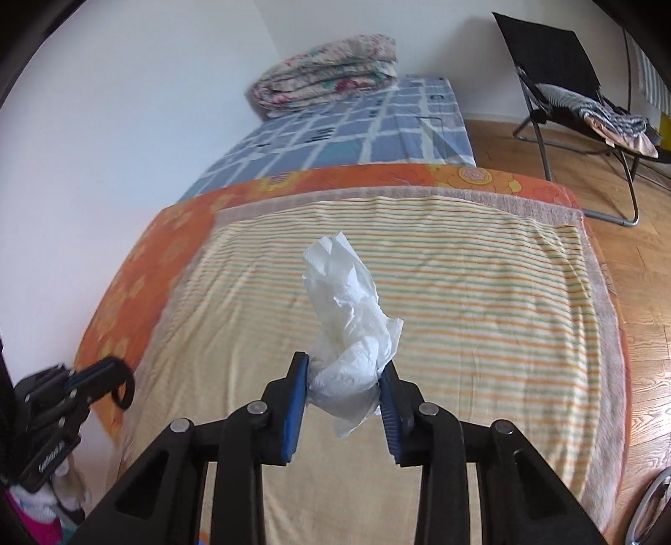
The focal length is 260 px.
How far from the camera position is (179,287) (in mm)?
400

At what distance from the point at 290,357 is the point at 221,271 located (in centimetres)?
19.7

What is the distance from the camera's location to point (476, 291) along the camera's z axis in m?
0.240

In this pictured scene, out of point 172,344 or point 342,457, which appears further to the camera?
point 172,344

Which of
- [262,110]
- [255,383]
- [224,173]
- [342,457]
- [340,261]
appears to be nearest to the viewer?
[340,261]

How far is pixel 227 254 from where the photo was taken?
39.4 cm

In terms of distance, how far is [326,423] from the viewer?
0.661 feet

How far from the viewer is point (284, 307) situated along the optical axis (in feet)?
0.971

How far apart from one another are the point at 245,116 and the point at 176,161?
503 millimetres

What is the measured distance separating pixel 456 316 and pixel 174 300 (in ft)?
1.385

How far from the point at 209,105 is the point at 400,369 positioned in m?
1.278

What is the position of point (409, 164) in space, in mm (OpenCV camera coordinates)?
(137, -205, 446)

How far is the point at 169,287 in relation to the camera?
42.8cm

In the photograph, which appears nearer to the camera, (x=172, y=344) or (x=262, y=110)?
(x=172, y=344)

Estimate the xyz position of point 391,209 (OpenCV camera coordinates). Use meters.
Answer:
(0.077, -0.088, 0.349)

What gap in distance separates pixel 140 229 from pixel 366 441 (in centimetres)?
96.2

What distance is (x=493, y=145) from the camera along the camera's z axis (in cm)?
101.8

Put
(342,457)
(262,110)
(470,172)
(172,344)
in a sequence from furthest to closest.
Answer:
(262,110) → (470,172) → (172,344) → (342,457)

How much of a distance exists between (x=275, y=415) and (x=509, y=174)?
0.508m

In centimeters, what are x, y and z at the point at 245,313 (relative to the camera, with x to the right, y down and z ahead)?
(-11.3, 5.1, 30.7)

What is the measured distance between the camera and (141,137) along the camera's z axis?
656mm

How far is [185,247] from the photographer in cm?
50.5

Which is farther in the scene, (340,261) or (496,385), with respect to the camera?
(496,385)
